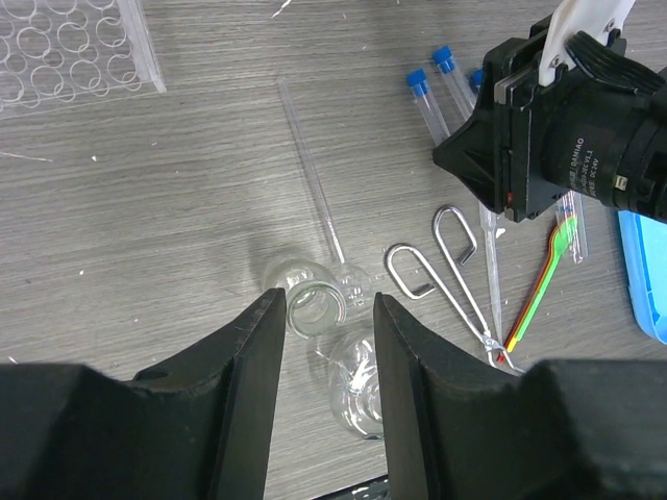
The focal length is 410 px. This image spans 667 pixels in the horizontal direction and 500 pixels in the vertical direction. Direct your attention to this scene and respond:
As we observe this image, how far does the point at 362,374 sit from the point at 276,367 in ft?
0.618

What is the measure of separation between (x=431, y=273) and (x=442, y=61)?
161 millimetres

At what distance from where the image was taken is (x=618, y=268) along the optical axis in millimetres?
391

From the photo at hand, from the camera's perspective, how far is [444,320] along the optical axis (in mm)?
343

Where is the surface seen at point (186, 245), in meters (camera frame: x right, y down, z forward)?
(-0.100, -0.005, 0.276)

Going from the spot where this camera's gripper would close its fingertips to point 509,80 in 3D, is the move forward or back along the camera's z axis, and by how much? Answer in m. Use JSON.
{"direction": "forward", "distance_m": 0.041}

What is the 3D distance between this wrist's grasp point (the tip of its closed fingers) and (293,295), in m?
0.076

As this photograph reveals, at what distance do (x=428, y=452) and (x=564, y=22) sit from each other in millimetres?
185

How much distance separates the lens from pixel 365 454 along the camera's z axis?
0.341 m

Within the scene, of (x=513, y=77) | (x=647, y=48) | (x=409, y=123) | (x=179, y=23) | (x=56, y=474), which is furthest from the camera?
(x=647, y=48)

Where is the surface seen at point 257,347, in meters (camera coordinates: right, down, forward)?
(-0.018, 0.023, 0.098)

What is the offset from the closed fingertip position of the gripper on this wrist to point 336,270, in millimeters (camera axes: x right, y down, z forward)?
(4, -3, 159)

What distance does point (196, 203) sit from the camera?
0.900 feet

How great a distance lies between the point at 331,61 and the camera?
0.286 meters

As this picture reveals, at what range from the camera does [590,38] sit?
0.578 feet

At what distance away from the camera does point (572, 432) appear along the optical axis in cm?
3.3

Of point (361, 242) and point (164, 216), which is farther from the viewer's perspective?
point (361, 242)

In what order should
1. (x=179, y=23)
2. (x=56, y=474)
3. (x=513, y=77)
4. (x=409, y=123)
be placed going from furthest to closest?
(x=409, y=123), (x=179, y=23), (x=513, y=77), (x=56, y=474)

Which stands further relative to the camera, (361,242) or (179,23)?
(361,242)

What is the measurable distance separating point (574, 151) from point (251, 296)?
0.216m

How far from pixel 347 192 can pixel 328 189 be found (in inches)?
0.58

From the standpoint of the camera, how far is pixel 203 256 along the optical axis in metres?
0.281

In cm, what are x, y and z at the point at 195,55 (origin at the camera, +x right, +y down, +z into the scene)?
(-8.9, -12.6, 26.1)

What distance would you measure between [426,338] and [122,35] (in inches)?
10.34

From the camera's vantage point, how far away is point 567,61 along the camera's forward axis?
0.189 metres

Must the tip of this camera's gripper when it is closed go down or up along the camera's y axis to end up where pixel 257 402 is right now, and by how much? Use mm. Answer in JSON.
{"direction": "down", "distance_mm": 19}
